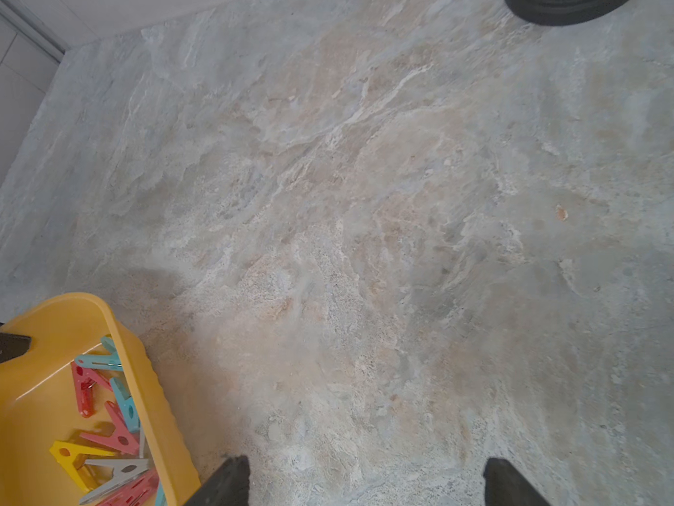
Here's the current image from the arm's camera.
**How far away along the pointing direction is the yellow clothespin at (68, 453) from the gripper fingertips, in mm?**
125 millimetres

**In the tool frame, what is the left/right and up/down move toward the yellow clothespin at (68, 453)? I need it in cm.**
Left by 25.3 centimetres and down by 15.5 centimetres

